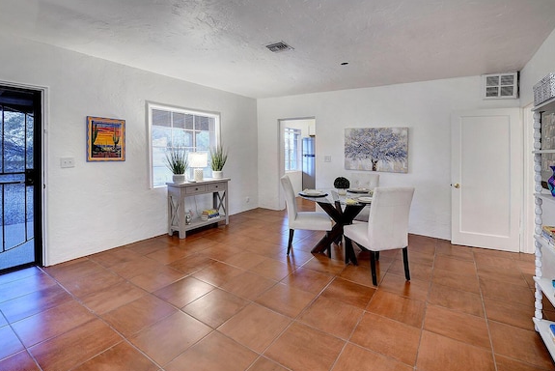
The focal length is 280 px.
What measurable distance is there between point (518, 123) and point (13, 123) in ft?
19.5

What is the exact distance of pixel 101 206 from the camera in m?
3.61

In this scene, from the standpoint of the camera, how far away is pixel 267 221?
16.8 feet

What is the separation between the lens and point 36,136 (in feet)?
10.3

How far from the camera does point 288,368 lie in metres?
1.65

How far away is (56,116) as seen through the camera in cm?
317

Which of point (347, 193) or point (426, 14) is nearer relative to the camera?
point (426, 14)

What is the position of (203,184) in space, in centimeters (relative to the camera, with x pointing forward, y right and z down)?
(450, -120, -2)

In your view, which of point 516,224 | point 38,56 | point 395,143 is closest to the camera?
point 38,56

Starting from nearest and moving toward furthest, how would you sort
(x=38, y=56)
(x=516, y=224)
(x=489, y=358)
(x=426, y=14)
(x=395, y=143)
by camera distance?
(x=489, y=358) → (x=426, y=14) → (x=38, y=56) → (x=516, y=224) → (x=395, y=143)

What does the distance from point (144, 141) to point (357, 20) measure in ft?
10.5

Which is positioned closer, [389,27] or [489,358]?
[489,358]

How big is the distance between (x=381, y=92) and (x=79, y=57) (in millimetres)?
4265

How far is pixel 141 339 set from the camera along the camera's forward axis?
1.92 metres

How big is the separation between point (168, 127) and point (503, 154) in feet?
15.7

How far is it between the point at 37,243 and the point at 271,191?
156 inches

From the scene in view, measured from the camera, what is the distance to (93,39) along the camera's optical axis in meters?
2.88

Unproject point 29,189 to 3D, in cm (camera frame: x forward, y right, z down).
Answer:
(320, -283, 5)

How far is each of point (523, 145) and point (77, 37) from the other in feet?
17.3

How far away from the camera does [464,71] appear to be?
379 cm

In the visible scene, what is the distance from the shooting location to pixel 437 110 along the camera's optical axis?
421 centimetres

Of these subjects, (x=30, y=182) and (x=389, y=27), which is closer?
(x=389, y=27)

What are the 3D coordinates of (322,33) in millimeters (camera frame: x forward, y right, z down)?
(2663, 434, -1446)
